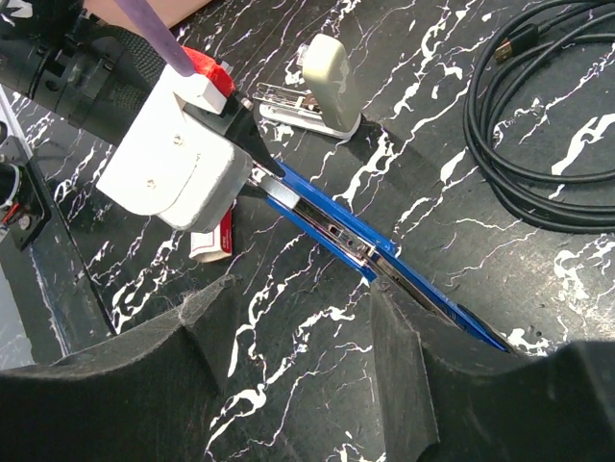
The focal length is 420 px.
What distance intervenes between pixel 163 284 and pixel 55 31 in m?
0.277

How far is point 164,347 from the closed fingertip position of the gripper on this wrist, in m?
0.071

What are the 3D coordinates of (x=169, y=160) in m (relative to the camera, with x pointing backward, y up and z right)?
(-0.168, 0.028, -0.055)

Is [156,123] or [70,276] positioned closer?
[156,123]

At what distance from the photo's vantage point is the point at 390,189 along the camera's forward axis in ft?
1.060

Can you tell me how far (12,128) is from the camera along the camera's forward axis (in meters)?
0.668

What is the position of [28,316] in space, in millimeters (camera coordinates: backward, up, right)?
(-530, -107, -350)

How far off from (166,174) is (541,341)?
234 mm

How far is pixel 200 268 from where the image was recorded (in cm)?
40.4

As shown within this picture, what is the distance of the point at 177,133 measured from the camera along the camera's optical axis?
168 millimetres

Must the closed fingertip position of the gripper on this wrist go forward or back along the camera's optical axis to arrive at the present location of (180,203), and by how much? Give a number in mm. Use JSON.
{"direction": "forward", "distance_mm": 19}

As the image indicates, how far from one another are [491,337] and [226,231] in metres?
0.237

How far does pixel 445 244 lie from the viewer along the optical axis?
0.960ft

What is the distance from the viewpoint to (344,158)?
0.350 m

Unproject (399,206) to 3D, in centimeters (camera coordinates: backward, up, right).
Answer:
(-31.6, 1.9, 7.0)

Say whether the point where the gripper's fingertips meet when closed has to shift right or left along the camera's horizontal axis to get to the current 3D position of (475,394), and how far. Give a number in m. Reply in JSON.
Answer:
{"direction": "right", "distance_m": 0.021}

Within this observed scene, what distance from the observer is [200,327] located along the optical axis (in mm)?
101

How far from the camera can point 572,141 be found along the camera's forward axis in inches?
10.45

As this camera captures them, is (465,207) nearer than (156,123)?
No

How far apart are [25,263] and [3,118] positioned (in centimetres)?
28.7

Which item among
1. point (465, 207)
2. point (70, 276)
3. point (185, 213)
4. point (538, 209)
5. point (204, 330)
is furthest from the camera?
point (70, 276)

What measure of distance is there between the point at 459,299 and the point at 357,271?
7.2 cm

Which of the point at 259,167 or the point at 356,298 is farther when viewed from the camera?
the point at 259,167

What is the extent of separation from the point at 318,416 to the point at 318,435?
0.044 feet

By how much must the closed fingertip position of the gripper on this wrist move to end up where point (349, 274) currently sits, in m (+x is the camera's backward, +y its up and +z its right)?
(-0.175, -0.015, 0.035)

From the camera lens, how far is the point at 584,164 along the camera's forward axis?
25.9 cm

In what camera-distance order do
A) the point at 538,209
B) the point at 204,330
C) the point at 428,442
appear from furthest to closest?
the point at 538,209, the point at 204,330, the point at 428,442
